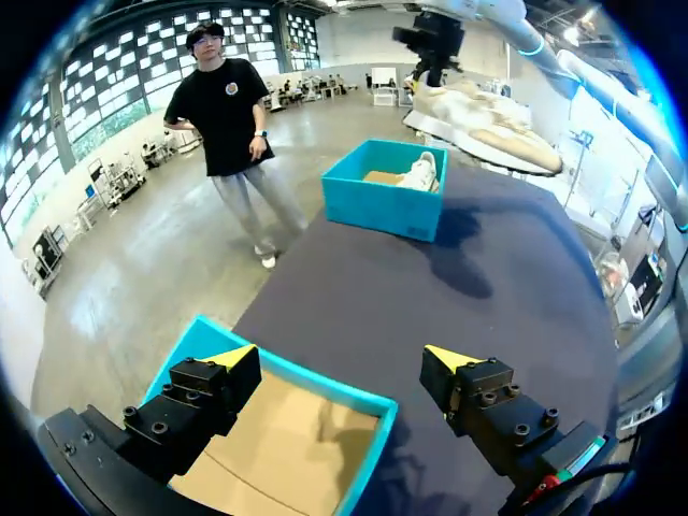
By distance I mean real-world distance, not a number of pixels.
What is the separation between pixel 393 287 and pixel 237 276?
1470 millimetres

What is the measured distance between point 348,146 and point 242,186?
276.5cm

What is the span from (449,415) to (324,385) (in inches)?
7.05

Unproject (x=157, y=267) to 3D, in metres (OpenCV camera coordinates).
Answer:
(-1.939, 0.038, 1.810)

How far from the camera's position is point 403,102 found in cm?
578.9

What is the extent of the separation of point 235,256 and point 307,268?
149.1 centimetres

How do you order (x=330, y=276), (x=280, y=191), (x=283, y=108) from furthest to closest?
(x=283, y=108), (x=280, y=191), (x=330, y=276)

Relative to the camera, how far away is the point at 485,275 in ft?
1.501

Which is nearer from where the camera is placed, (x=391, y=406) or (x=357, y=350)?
(x=391, y=406)

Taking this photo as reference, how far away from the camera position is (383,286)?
468 millimetres

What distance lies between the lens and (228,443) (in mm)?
256

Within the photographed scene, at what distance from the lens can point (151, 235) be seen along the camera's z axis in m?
2.269

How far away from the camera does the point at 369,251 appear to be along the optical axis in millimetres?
545

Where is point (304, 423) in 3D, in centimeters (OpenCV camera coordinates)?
(-5.9, 25.1, 29.1)

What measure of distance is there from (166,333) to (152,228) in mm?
2105

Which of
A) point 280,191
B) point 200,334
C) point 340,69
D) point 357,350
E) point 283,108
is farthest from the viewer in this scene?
point 283,108

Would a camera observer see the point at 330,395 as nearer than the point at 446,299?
Yes

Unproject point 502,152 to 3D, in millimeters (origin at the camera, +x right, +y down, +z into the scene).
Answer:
(196, -136, 202)

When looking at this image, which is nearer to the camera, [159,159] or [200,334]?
[200,334]

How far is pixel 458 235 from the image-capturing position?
0.557 metres

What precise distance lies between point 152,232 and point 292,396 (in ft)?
10.908

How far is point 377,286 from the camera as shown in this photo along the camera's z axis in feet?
1.547

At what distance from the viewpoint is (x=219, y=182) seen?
1078 mm
